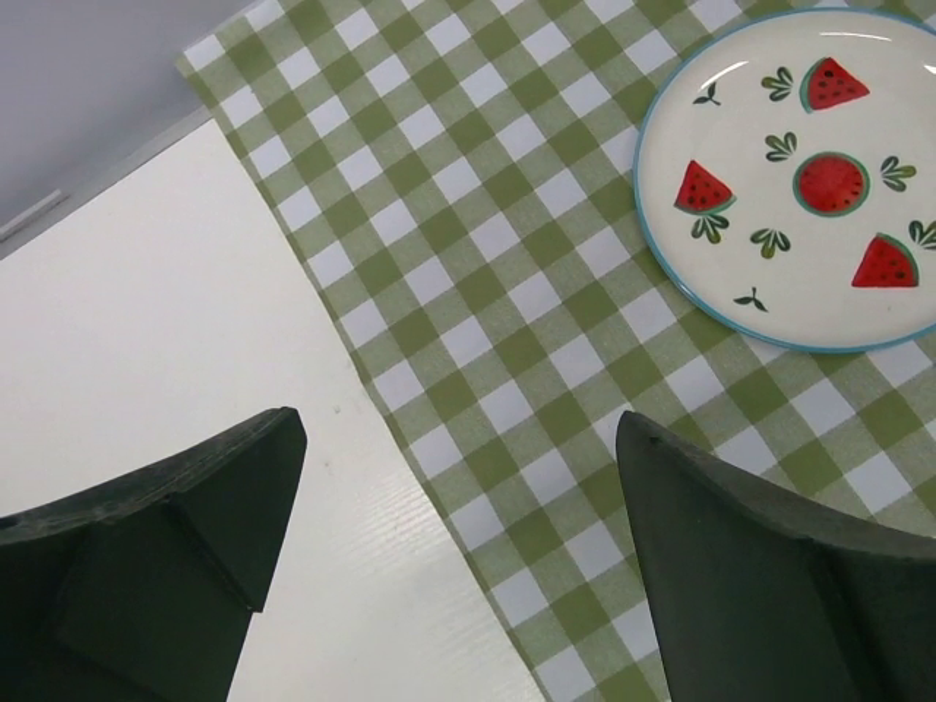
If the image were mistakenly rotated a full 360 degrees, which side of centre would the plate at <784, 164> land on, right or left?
right
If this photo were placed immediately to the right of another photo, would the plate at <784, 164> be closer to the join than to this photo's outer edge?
no
